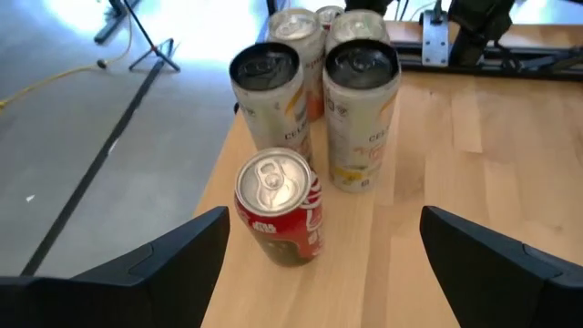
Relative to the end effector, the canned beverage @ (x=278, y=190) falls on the left.
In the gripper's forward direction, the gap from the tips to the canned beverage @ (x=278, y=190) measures 9 centimeters.
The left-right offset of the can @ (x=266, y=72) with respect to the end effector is 3 centimeters left.
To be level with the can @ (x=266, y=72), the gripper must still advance 13 centimeters.
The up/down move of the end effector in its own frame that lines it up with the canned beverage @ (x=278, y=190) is 3 centimeters down.
